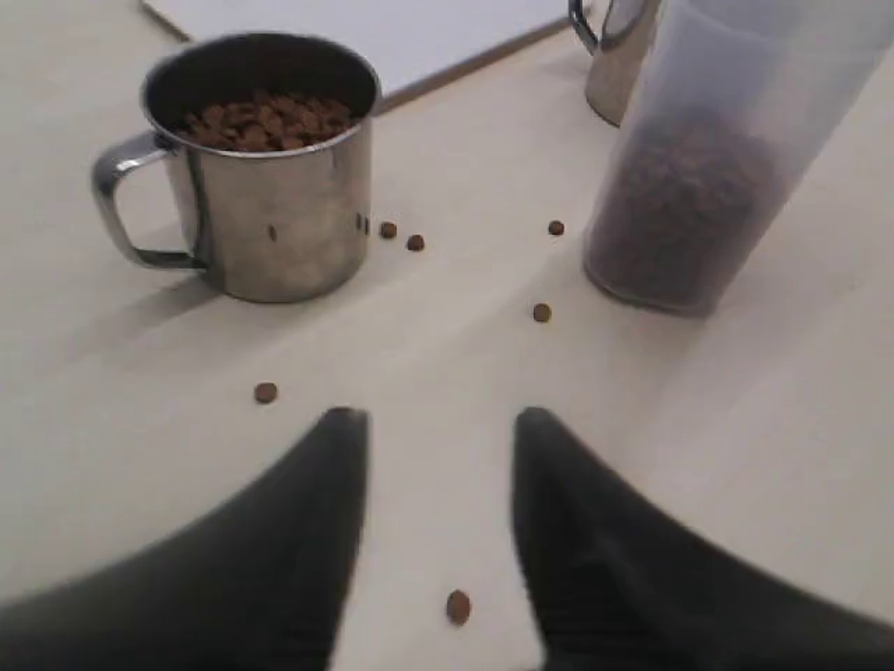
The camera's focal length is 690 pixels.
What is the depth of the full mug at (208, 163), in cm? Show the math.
Physical span: about 9.2 cm
Opposite edges: (102, 156), (371, 175)
Apparent span = sqrt((371 - 102)^2 + (175 - 156)^2) = 270 px
Distance from the camera = focal length * physical span / apparent span = 690 * 9.2 / 270 = 23.5 cm
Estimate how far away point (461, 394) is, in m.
0.255
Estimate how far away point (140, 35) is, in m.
0.404
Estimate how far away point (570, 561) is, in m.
0.070
